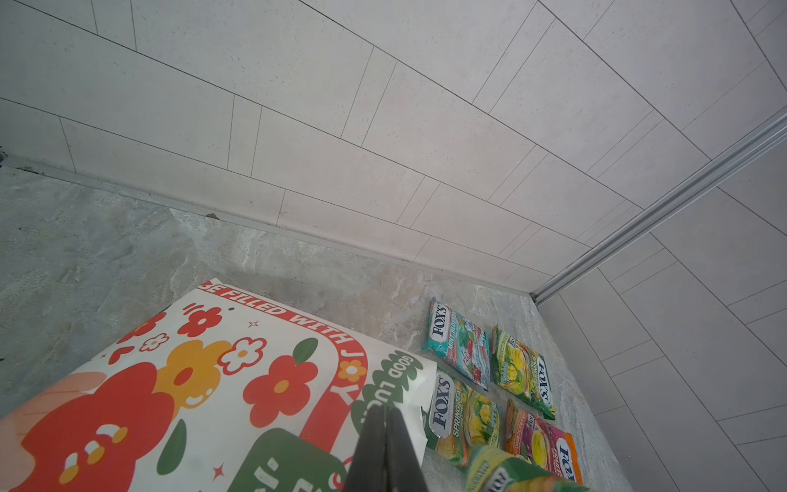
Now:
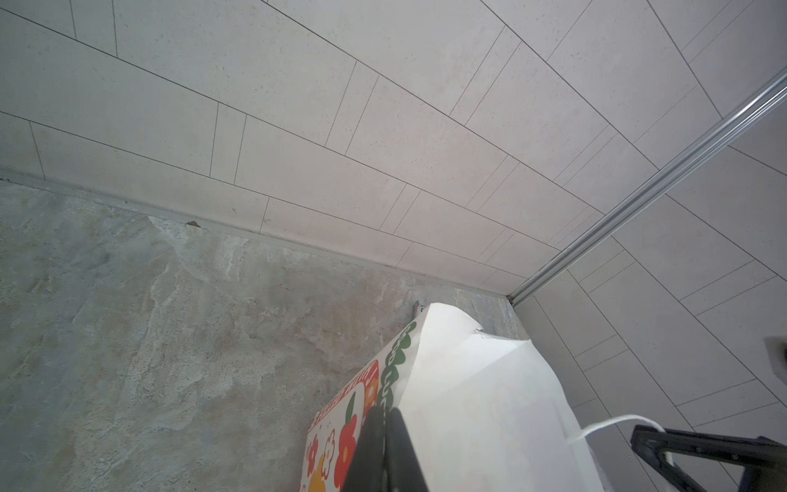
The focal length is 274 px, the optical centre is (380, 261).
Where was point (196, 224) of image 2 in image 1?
[214, 216]
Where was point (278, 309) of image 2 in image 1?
[292, 302]
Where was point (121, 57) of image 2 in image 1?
[140, 50]
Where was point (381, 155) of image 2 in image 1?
[399, 146]
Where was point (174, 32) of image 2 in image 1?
[189, 23]
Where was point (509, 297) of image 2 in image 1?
[533, 294]
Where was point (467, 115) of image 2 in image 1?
[492, 102]
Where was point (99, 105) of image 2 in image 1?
[122, 100]
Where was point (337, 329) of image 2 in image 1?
[350, 324]
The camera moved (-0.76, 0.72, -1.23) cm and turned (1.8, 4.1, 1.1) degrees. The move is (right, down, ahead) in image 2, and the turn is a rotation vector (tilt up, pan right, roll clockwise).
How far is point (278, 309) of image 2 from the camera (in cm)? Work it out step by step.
In image 1: (292, 302)
Lens distortion: small
With the camera's turn undone = (292, 302) rotated by (-1.8, -4.1, -1.1) degrees = (270, 314)
Shift in x = 270 - 278 = -8 px, too small to triangulate
Depth ≈ 45.1 cm
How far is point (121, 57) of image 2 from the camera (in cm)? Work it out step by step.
In image 1: (140, 50)
Lens distortion: small, but non-square pixels can throw off triangulation
Depth ≈ 34.0 cm
